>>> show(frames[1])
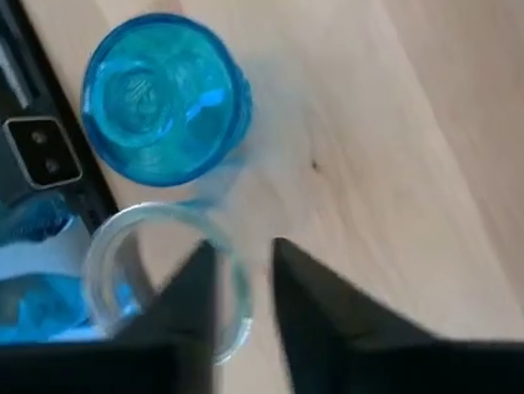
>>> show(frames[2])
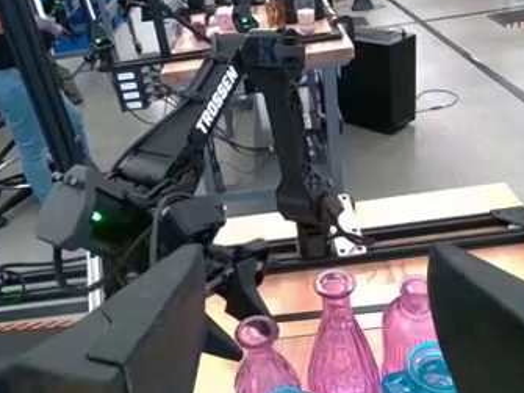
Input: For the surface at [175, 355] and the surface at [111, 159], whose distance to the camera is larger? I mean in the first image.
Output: The surface at [111, 159]
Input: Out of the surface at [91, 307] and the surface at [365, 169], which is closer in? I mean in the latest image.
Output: The surface at [91, 307]
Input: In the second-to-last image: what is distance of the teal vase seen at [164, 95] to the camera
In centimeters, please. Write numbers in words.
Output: Fifteen centimetres
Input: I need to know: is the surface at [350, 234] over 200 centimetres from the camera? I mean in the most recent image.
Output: Nope
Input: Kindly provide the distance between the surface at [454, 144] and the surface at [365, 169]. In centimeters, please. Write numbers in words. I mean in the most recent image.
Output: Fifty-five centimetres
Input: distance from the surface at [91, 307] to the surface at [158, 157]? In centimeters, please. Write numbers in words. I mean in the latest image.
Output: Forty-four centimetres
